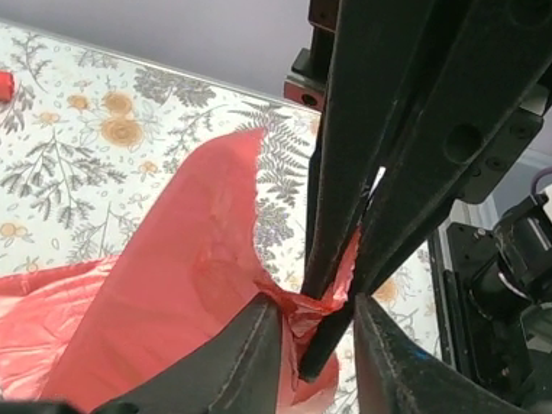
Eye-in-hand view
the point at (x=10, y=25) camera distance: 25.4 inches
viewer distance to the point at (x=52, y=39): 25.5 inches
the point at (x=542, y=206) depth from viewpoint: 19.4 inches
